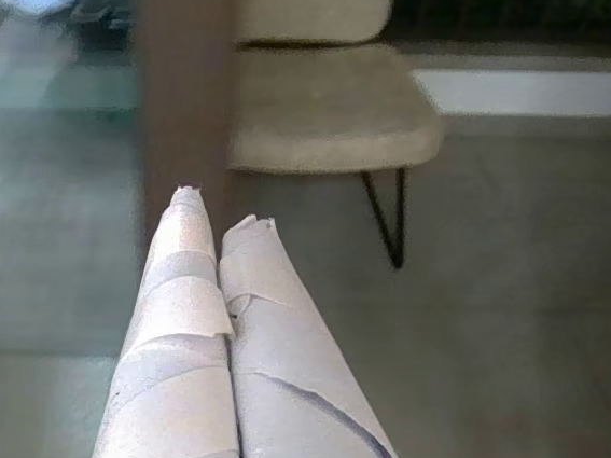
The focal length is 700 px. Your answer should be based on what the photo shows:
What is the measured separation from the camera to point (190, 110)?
22.46 inches

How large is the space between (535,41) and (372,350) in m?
1.193

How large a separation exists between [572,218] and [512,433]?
75.8 cm

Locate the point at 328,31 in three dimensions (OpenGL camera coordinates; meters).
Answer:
(0.048, 0.506, -1.923)

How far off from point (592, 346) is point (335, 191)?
74.8 centimetres

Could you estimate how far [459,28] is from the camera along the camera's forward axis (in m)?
2.277

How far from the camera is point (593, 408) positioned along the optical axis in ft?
5.090

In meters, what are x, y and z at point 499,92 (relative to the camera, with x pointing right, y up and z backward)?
(0.567, 0.402, -2.318)

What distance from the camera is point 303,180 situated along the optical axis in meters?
2.056

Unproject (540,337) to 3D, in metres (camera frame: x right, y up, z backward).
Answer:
(0.518, -0.254, -1.687)

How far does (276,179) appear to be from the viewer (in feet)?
6.716

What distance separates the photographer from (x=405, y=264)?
183.1 cm

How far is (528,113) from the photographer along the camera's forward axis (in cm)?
238.3

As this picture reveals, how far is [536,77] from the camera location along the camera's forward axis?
7.553 feet

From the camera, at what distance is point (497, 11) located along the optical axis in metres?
2.271

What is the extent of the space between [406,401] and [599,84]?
4.260ft

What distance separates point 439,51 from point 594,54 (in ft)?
1.459
